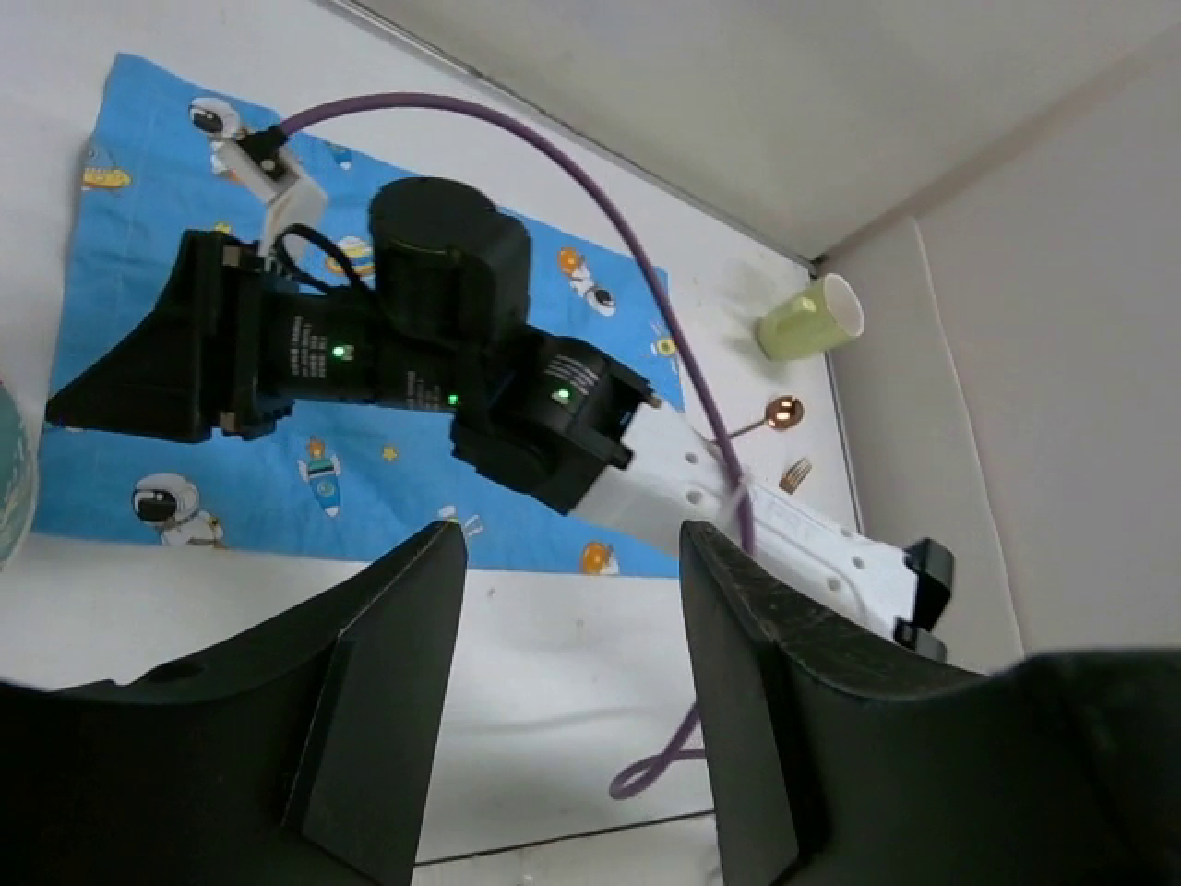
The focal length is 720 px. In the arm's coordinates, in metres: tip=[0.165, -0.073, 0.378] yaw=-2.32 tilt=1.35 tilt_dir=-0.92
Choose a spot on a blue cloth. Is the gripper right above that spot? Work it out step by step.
Blue cloth: pixel (345, 480)
Where the gripper would land: (194, 680)
Offset right in the image ≈ 0.071 m
Offset up in the image ≈ 0.141 m
Image right, in the arm's axes = (cos(yaw), sin(yaw)) = (cos(-2.32), sin(-2.32)) = (-0.681, -0.732)
Image up, in the arm's axes = (-sin(yaw), cos(yaw)) = (0.732, -0.681)
Move = offset right × image right + offset up × image up = 0.071 × (-0.681, -0.732) + 0.141 × (0.732, -0.681) = (0.055, -0.148) m
Target = tip + move = (0.165, -0.073) + (0.055, -0.148) = (0.220, -0.221) m
Length of the move = √(0.055² + (-0.148)²) = 0.158 m
Lined up (within 0.02 m)? 0.158 ≥ 0.02, so no
